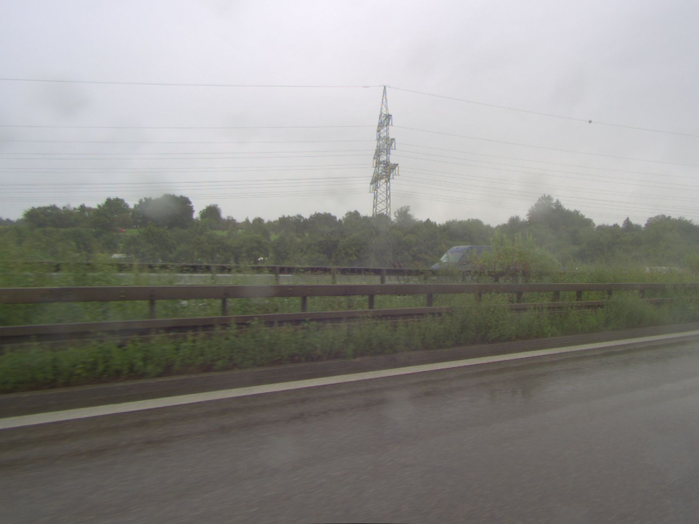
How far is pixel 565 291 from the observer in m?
10.9

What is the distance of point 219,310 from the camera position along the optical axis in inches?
256

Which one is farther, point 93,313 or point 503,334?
point 503,334

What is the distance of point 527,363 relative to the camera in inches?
346

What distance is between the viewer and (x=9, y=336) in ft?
16.5

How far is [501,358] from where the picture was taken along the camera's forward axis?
8.46m

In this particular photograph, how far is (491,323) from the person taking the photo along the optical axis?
831 cm

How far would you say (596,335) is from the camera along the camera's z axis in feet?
32.7

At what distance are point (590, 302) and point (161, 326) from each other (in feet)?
31.3

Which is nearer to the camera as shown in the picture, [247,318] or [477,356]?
[247,318]

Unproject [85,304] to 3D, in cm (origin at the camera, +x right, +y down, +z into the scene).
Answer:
(-369, 58, 614)

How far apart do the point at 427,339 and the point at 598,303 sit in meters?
5.68

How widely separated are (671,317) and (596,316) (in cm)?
375

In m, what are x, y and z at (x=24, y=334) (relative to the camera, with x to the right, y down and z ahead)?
(-3.79, 0.82, 5.14)

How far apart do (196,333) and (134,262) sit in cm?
239

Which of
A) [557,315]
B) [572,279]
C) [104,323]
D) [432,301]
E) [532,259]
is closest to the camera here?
[104,323]

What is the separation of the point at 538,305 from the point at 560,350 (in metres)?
1.30

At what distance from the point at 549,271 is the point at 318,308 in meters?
7.64

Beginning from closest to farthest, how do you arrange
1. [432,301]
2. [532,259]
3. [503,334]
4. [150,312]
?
[150,312], [503,334], [432,301], [532,259]

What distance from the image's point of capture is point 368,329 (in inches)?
279

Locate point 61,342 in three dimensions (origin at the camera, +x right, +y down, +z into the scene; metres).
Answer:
(-3.40, 0.91, 5.18)

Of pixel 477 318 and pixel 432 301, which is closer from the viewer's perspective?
pixel 477 318

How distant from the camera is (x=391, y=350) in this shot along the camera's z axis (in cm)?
724
